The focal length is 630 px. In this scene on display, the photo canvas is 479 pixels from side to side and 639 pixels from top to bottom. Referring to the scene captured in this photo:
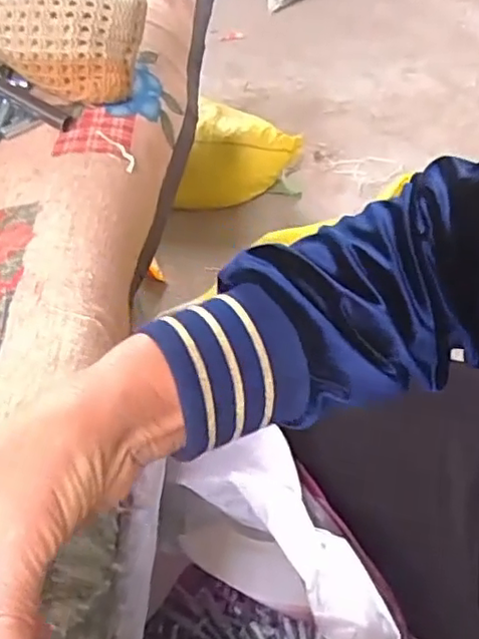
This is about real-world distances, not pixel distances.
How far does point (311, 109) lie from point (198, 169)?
46.3 cm

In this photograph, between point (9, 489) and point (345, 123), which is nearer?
point (9, 489)

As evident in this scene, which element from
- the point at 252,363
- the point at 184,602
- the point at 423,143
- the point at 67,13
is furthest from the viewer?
the point at 423,143

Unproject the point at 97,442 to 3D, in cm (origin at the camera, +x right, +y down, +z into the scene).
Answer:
(-5.7, 4.9, 25.2)

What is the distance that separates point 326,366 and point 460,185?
107mm

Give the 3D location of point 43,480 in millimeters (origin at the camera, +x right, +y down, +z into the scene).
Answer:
(-74, 61, 239)

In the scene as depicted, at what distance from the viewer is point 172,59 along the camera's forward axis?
28.55 inches

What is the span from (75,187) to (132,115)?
0.429 feet

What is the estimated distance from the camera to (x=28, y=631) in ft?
0.756

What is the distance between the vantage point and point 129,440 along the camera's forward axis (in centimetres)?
26.6

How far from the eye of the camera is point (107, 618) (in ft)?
1.106

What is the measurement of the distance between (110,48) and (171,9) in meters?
0.269

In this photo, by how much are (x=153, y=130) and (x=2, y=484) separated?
1.480 ft

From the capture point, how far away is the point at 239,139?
1.250 m

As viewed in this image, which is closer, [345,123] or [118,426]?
[118,426]

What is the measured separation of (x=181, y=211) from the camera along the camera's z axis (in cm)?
133.2

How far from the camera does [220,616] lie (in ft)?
2.391

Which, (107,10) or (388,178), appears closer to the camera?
(107,10)

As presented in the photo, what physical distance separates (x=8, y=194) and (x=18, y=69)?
6.80 inches

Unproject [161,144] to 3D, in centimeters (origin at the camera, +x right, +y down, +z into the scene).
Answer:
(-7.9, -17.7, 62.5)

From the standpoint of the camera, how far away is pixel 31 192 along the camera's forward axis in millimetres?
509

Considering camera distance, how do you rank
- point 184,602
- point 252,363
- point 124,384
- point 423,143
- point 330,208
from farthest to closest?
point 423,143, point 330,208, point 184,602, point 252,363, point 124,384

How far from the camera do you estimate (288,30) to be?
6.250ft
